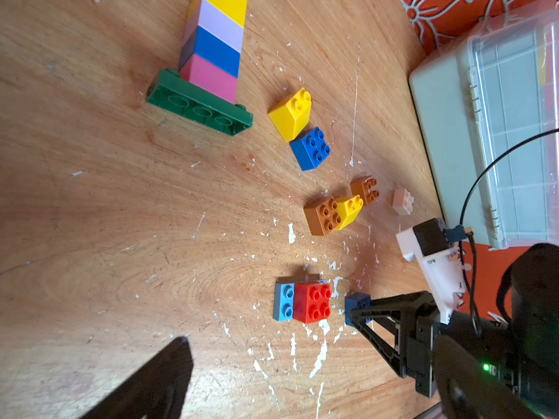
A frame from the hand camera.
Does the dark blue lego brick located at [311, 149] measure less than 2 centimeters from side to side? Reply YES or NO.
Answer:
NO
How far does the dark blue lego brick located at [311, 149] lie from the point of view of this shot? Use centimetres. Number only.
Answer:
25.1
